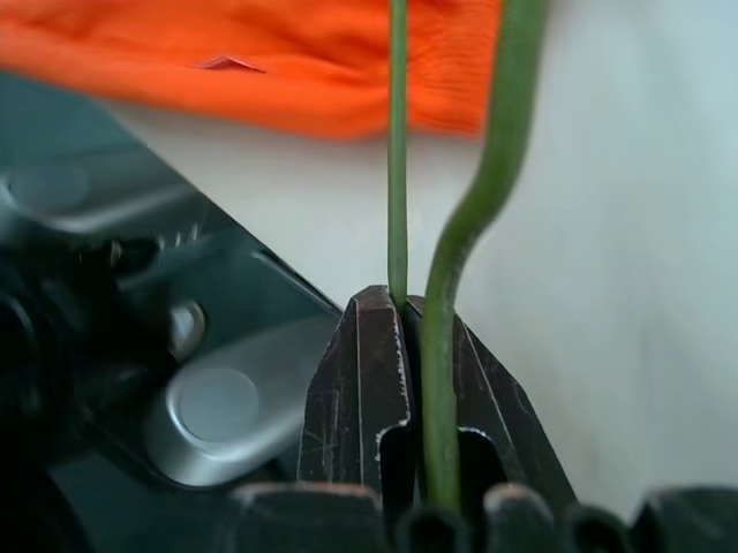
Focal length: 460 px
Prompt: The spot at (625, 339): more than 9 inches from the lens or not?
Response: no

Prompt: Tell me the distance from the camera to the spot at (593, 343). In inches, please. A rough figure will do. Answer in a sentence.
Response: Relative to the camera, the spot at (593, 343) sits at a depth of 6 inches.

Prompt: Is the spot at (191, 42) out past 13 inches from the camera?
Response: no

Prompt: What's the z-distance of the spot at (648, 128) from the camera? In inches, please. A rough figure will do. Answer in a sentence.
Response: Looking through the camera, the spot at (648, 128) is about 6 inches away.

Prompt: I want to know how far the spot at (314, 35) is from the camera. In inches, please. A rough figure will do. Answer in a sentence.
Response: The spot at (314, 35) lies at roughly 6 inches from the camera.

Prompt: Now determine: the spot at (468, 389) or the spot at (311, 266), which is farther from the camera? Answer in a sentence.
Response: Comparing how far the spot at (468, 389) and the spot at (311, 266) are from the camera, the farther is the spot at (311, 266).

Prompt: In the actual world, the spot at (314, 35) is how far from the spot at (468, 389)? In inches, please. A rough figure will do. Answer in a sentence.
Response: Between the spot at (314, 35) and the spot at (468, 389), the distance is 6 inches.

